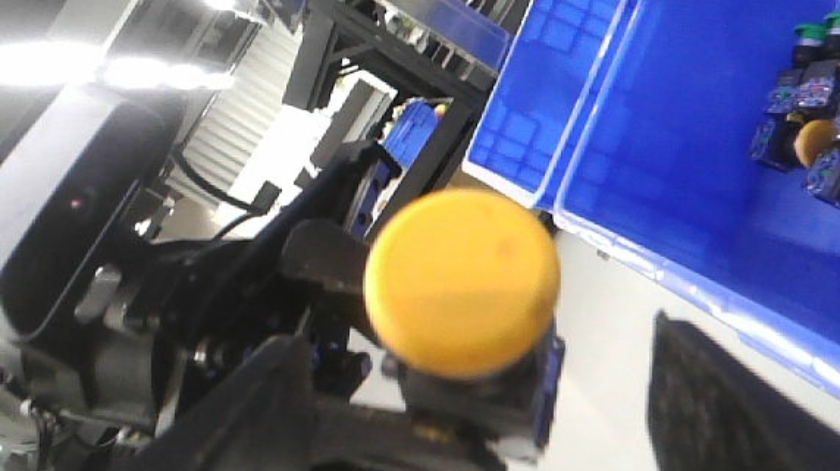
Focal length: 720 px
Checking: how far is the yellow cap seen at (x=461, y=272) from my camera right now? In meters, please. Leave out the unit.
0.139
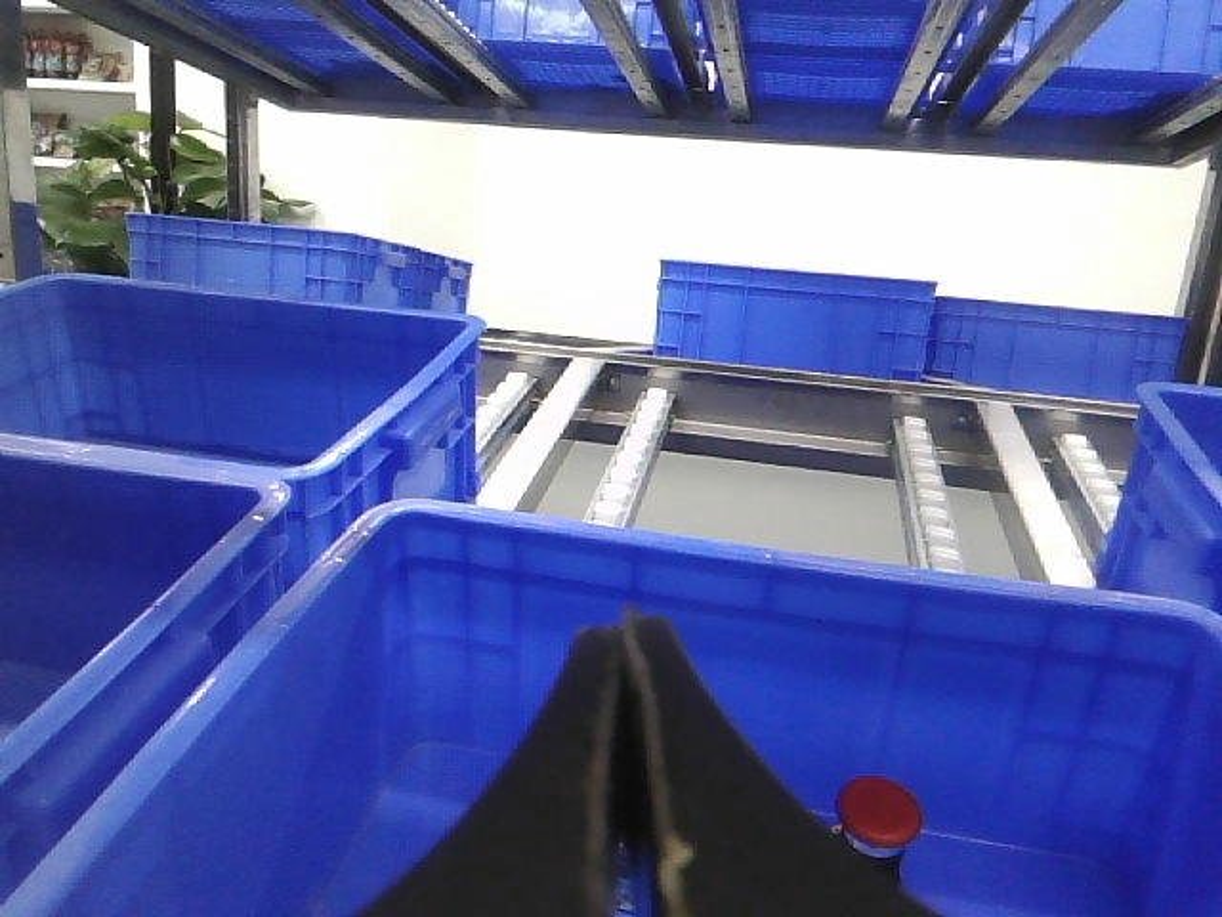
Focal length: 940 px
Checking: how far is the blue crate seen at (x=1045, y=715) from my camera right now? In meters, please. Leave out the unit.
0.476
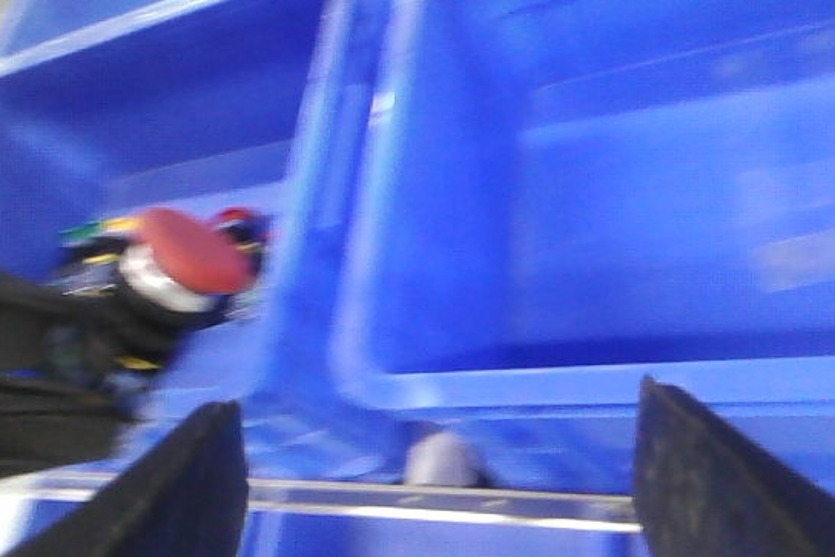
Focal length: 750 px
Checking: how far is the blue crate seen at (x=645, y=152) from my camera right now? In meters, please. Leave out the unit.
0.512
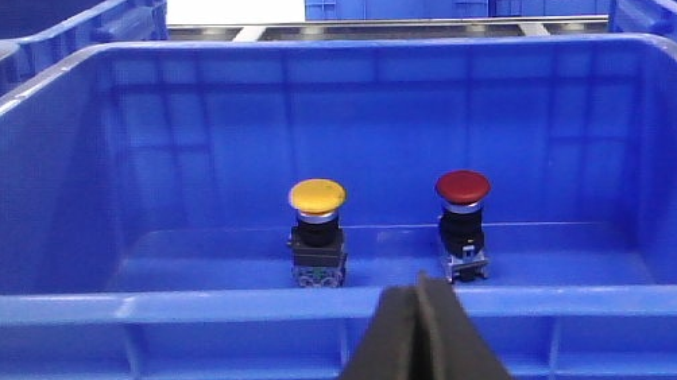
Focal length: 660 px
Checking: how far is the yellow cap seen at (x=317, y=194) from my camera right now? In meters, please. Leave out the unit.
0.456
